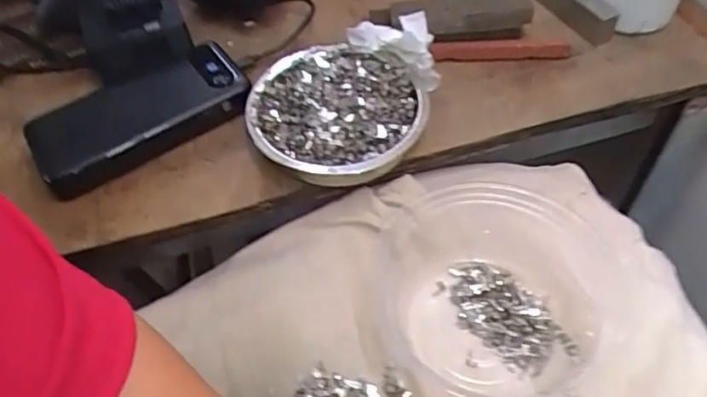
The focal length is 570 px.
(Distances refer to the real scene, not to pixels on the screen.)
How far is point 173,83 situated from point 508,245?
10.77 inches

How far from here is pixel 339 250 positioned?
0.38m

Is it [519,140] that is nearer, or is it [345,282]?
[345,282]

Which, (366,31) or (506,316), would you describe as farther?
(366,31)

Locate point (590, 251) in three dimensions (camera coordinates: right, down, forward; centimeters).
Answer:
(15.5, 3.5, 36.9)

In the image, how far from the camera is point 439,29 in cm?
45.1

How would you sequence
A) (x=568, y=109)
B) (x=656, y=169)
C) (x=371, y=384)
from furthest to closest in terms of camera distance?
(x=656, y=169)
(x=568, y=109)
(x=371, y=384)

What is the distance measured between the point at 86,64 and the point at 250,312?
261mm

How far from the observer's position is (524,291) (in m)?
0.36

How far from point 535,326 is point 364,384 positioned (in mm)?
110

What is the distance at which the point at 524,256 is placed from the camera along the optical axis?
14.36 inches

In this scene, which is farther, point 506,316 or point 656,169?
point 656,169

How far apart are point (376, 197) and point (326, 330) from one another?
0.10 metres

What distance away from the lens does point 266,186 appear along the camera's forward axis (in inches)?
15.28

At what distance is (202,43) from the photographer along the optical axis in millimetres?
484

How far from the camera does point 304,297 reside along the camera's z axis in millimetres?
371

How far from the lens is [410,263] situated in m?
0.36

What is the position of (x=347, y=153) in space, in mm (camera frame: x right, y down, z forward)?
(-4, -30, 375)

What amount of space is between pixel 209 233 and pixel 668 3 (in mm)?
384

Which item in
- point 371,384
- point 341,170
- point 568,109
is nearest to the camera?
point 371,384

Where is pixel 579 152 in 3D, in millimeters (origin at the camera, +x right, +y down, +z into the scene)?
(192, -39, 481)

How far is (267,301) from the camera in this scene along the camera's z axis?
1.226 feet

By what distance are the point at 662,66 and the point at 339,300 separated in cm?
29.8
